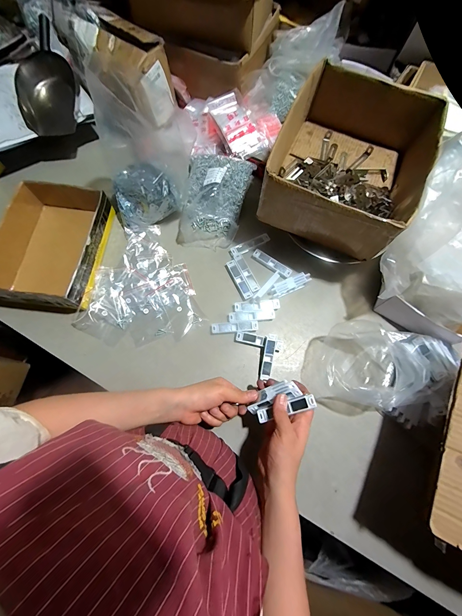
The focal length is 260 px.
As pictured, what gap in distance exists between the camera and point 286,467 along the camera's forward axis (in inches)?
13.67

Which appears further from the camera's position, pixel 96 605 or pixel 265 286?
pixel 265 286

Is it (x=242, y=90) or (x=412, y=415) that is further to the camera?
(x=242, y=90)

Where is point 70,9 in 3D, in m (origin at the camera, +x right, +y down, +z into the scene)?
(-0.318, -0.592, 0.510)

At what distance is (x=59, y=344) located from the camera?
0.514 m

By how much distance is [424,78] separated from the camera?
58.6 centimetres

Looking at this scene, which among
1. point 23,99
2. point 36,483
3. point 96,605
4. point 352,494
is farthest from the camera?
point 23,99

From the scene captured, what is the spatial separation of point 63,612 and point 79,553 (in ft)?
0.086

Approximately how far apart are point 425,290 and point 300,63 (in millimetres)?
607

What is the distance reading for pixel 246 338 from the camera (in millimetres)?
522

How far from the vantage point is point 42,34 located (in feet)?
1.888

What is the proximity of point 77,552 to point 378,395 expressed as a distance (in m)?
0.431

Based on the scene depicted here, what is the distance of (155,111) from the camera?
0.620m

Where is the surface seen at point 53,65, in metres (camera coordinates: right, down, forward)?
(-0.397, -0.542, 0.574)

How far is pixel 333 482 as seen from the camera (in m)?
0.457

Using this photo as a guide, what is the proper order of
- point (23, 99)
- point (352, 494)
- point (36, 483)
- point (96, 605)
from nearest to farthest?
point (96, 605)
point (36, 483)
point (352, 494)
point (23, 99)

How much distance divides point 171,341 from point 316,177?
17.34 inches

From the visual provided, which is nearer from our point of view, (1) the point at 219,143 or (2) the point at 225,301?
(2) the point at 225,301

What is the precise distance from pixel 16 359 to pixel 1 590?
78.7 centimetres

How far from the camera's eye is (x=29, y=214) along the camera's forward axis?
0.562 m

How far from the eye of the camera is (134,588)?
171mm

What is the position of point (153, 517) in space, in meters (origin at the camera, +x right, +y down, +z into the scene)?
(-0.064, 0.174, 0.213)

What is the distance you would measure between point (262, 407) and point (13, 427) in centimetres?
32.1
